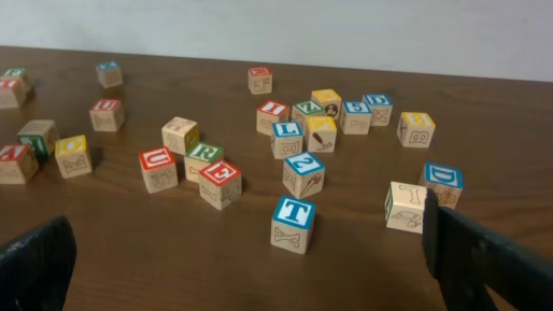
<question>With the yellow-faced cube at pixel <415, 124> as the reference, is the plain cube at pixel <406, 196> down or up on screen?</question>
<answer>down</answer>
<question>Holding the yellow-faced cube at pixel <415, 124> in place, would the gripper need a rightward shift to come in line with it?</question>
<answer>yes</answer>
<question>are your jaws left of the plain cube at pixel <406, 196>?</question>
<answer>yes</answer>
